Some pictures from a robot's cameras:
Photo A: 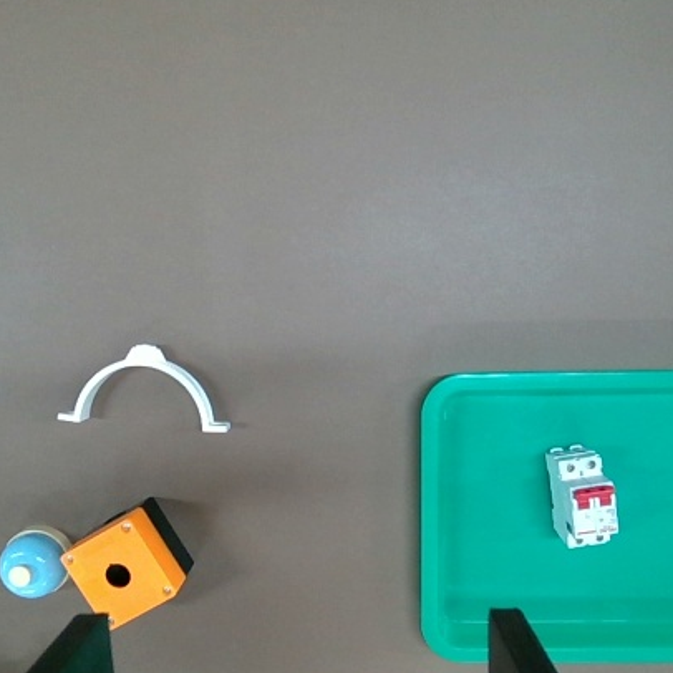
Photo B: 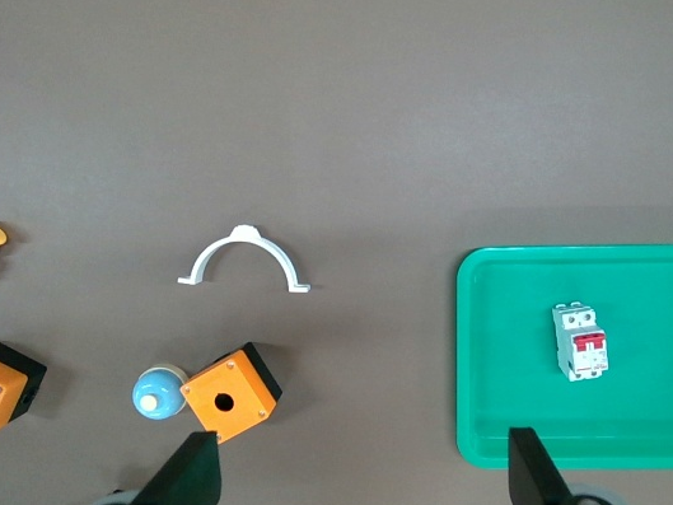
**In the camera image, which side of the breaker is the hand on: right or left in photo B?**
Left

